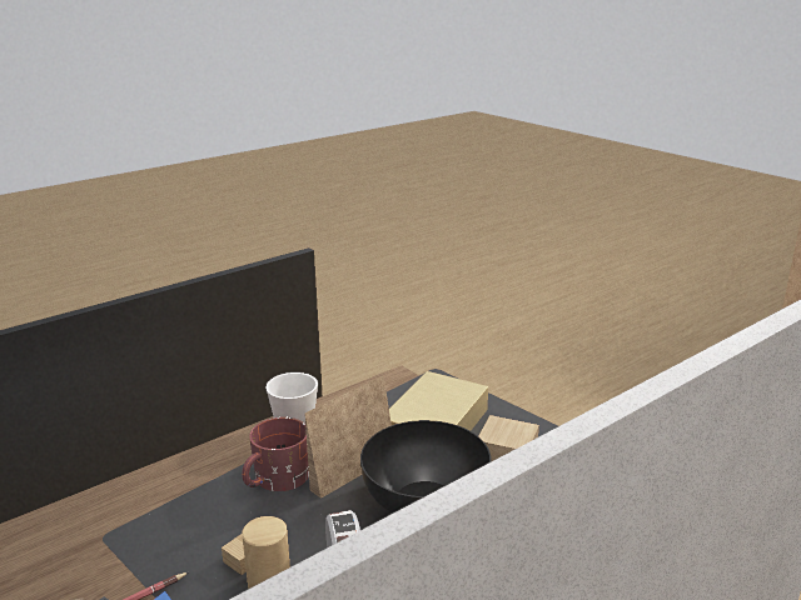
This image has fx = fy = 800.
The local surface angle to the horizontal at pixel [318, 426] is 79 deg.
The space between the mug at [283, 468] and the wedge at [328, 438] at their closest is 1.6 cm.
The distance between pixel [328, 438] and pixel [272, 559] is 22.3 cm.
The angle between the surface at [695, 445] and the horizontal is 90 deg.
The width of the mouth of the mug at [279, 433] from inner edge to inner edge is 7.8 cm.
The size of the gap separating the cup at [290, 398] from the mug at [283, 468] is 3.3 cm.
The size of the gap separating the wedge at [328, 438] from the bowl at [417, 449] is 3.2 cm.
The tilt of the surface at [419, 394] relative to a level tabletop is 0 deg.
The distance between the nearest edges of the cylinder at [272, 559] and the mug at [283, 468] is 13.8 cm.
